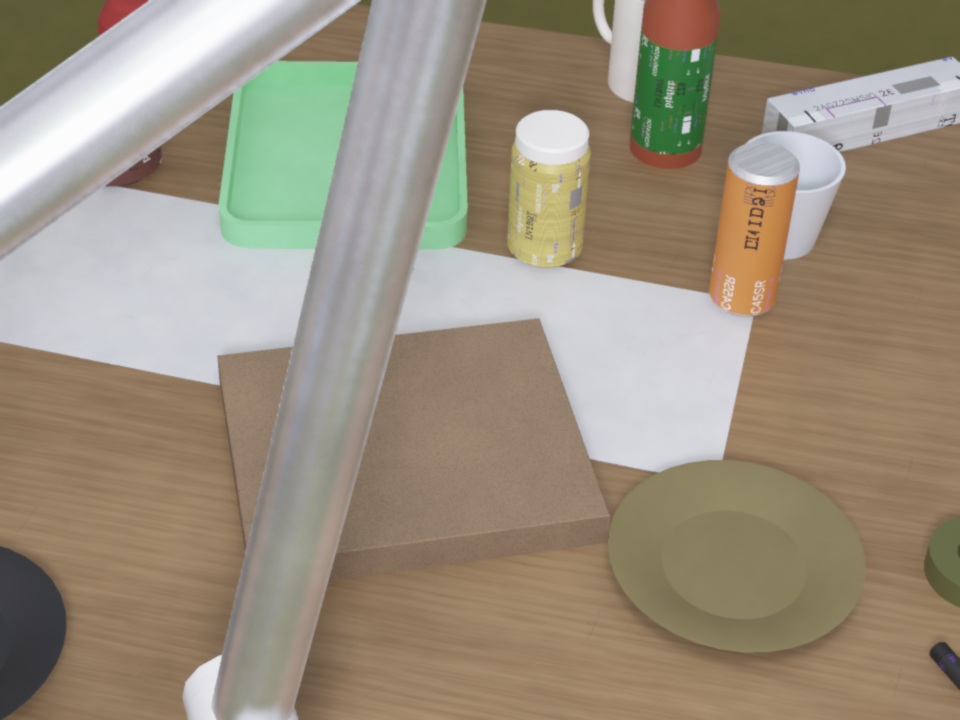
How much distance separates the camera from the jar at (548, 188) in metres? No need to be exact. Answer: About 1.4 metres
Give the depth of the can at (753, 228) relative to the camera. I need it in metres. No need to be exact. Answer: About 1.3 metres
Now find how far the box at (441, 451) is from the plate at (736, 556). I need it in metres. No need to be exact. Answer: About 0.2 metres
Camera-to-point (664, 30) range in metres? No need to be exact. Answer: About 1.5 metres
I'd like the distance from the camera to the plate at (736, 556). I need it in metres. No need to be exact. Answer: About 1.2 metres
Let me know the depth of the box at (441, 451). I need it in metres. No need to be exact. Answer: About 1.2 metres
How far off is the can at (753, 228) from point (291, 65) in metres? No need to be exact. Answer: About 0.5 metres
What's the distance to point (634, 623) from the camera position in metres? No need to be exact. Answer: About 1.2 metres
